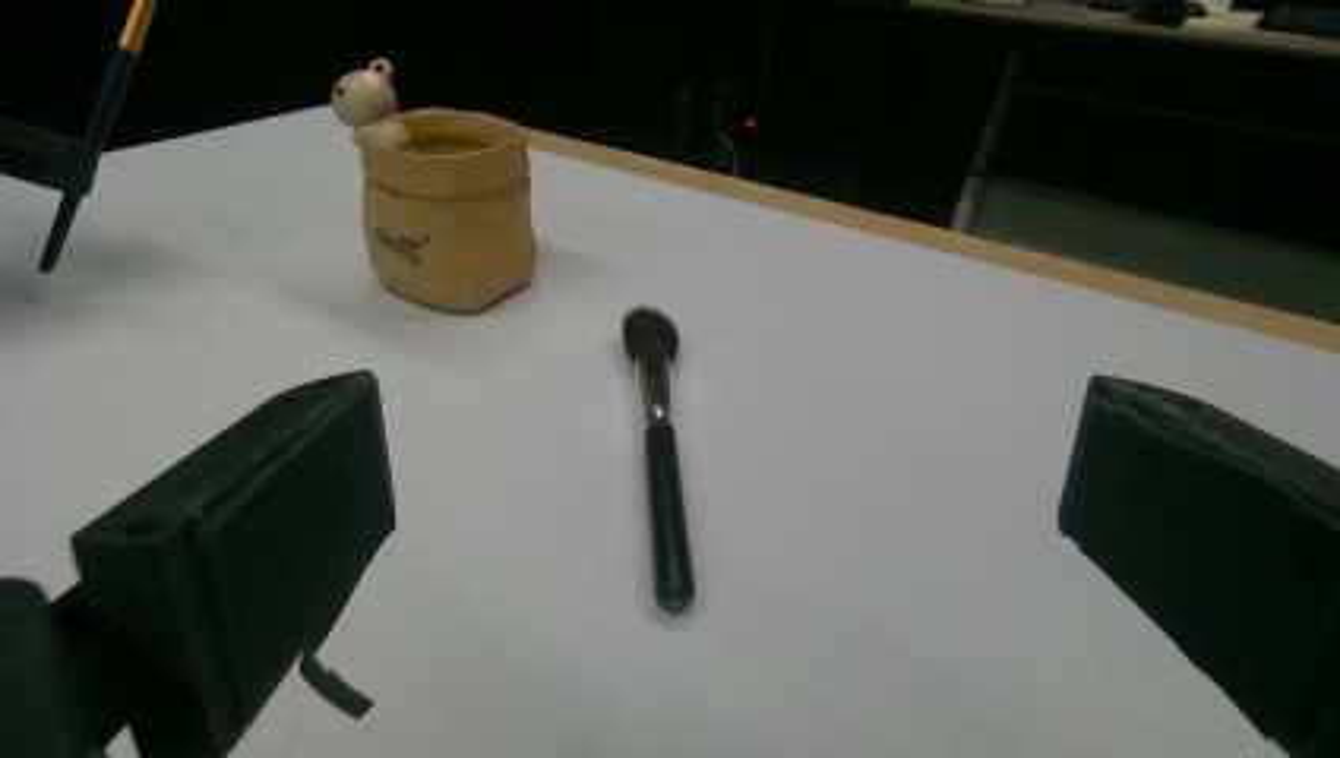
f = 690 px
Counting pixel rows from the top of the image, which of the tan fabric-look cup or the black makeup brush at 658,459 has the lower row index?
Answer:
The tan fabric-look cup
Reading this image like a line of Arabic text, which would you reach first, the black makeup brush at 658,459 or the tan fabric-look cup?
Answer:
The black makeup brush
If this photo were printed on thin paper, held up to a light and viewed from the back, on which side would the tan fabric-look cup be: right or left?
Answer:
Right
If a gripper meant to grasp the leftmost of the black makeup brush at 658,459 or the held brush at 99,108 in the image slipped onto the other one, which did it end up grasping?
Answer:
The black makeup brush
